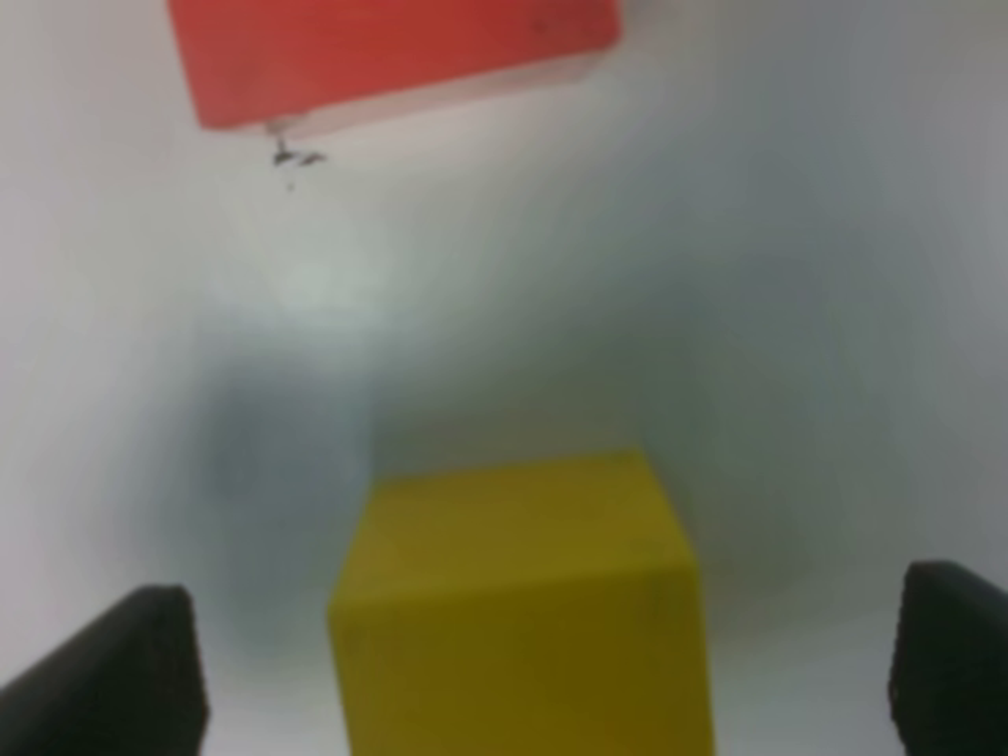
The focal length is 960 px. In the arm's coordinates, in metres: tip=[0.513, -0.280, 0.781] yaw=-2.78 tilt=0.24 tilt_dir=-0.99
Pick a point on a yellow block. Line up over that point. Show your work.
Yellow block: at (512, 605)
Where the gripper would land: (527, 618)
Gap right in the picture ~ -0.002 m
Gap up in the picture ~ 0.008 m
Picture right, in the arm's axes = (cos(yaw), sin(yaw)) = (cos(-2.78), sin(-2.78)) = (-0.935, -0.354)
Picture up, in the arm's axes = (-sin(yaw), cos(yaw)) = (0.354, -0.935)
Move = gap right * picture right + gap up * picture up = -0.002 * (-0.935, -0.354) + 0.008 * (0.354, -0.935) = (0.005, -0.007) m
Goal = tip + move = (0.513, -0.280) + (0.005, -0.007) = (0.518, -0.287) m
Distance to move = sqrt(0.005**2 + (-0.007)**2) = 0.009 m
Lined up before the move (within 0.02 m)? 0.009 < 0.02, so yes
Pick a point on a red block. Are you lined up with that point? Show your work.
Red block: at (396, 54)
Where the gripper would land: (527, 618)
Gap right in the picture ~ -0.013 m
Gap up in the picture ~ 0.064 m
Picture right, in the arm's axes = (cos(yaw), sin(yaw)) = (cos(-2.78), sin(-2.78)) = (-0.935, -0.354)
Picture up, in the arm's axes = (-sin(yaw), cos(yaw)) = (0.354, -0.935)
Move = gap right * picture right + gap up * picture up = -0.013 * (-0.935, -0.354) + 0.064 * (0.354, -0.935) = (0.035, -0.055) m
Goal = tip + move = (0.513, -0.280) + (0.035, -0.055) = (0.548, -0.335) m
Distance to move = sqrt(0.035**2 + (-0.055)**2) = 0.065 m
Lined up (within 0.02 m)? 0.065 >= 0.02, so no
